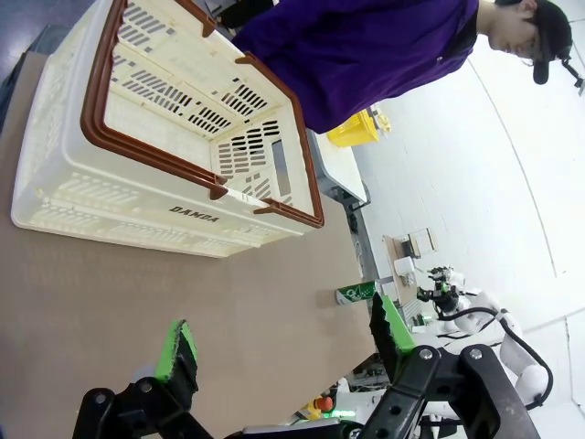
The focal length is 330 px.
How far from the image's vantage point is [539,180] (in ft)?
11.637

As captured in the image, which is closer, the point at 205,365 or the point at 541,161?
the point at 205,365

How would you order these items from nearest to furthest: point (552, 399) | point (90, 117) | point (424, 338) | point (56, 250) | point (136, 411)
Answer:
1. point (136, 411)
2. point (90, 117)
3. point (56, 250)
4. point (424, 338)
5. point (552, 399)

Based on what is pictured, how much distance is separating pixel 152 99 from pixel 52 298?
1.149ft

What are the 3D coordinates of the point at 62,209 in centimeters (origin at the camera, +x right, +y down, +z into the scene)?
(-23.0, -1.6, 27.1)

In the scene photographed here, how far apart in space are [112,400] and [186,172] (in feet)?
0.678

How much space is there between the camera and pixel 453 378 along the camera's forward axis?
0.095m

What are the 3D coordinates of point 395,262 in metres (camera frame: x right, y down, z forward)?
(0.837, 0.305, 2.661)

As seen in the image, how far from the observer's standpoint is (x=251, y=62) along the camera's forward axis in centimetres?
45.5

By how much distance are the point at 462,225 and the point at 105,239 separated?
4525 mm

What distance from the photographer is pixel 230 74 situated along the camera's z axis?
0.472 meters

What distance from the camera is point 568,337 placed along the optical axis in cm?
313.5

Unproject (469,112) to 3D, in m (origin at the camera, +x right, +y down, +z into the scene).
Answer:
(2.510, -1.630, 4.114)

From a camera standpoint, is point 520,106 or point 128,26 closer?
point 128,26

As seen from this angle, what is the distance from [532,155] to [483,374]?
15.898ft

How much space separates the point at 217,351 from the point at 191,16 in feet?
1.614

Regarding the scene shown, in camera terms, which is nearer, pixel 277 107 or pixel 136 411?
pixel 136 411

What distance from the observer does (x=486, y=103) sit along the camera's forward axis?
13.043 feet

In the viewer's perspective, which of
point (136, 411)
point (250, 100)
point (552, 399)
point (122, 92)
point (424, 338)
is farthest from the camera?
point (552, 399)

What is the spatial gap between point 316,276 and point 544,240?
162.28 inches

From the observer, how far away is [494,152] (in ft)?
12.838

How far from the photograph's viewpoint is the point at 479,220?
400.0 centimetres

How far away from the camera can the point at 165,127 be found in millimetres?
537
